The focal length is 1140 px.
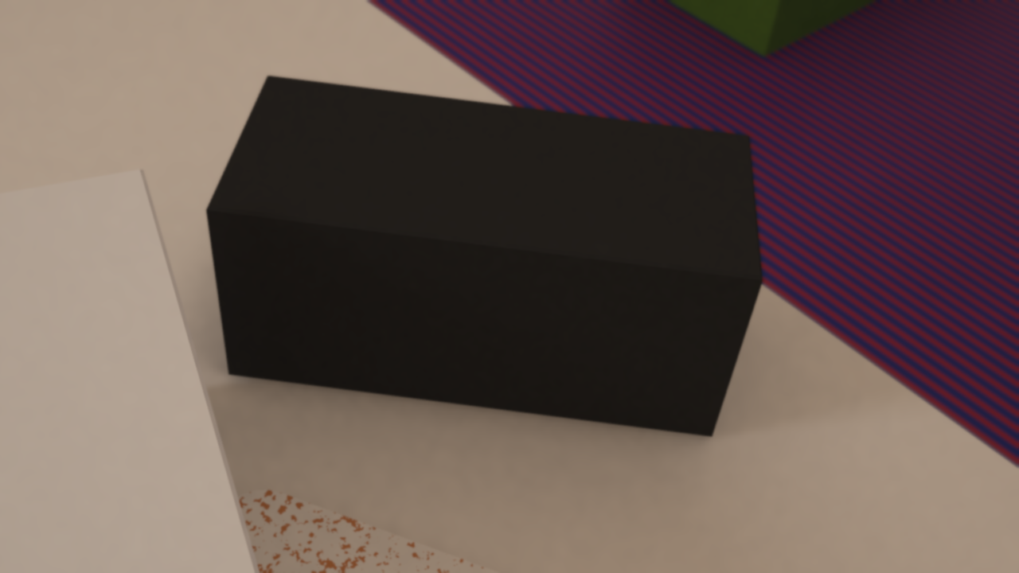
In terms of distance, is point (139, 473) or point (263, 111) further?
point (263, 111)

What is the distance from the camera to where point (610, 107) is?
1562 millimetres

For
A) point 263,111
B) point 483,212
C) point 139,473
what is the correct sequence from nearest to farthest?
point 139,473, point 483,212, point 263,111

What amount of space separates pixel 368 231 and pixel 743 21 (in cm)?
150.8

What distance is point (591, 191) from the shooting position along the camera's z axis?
0.288 metres

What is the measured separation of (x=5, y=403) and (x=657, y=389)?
162 mm

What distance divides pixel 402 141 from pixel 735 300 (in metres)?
0.095

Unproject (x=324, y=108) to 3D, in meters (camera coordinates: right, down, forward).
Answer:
(-0.050, -0.048, 0.305)

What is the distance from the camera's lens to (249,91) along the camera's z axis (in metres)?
0.412

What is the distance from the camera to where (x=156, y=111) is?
0.399 meters

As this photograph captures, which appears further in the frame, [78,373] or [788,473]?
[788,473]

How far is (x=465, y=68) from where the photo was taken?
63.07 inches

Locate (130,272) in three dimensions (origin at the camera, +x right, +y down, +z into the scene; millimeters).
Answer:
(-77, -3, 232)

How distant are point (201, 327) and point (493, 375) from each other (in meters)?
0.088

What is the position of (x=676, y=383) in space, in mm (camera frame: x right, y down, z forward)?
(44, 25, 298)

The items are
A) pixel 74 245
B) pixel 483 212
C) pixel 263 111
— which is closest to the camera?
pixel 74 245

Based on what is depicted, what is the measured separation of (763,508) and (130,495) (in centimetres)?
16.9

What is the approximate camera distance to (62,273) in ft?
0.754

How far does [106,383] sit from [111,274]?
30mm

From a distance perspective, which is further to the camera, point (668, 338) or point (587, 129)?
point (587, 129)

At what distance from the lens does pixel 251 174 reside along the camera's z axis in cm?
28.2

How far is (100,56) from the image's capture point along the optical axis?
1.377ft

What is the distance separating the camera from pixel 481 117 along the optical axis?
12.11 inches
